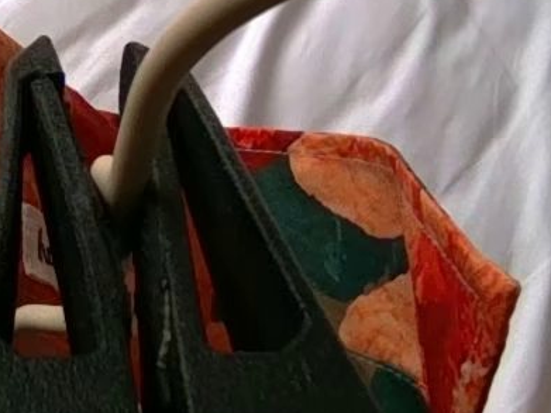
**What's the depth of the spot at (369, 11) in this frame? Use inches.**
21.3

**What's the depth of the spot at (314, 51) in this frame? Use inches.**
20.9

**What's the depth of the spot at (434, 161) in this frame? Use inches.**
20.8

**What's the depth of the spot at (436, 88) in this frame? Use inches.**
21.2

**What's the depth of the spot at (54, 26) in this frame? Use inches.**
19.7

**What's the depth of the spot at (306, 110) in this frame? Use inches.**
20.6

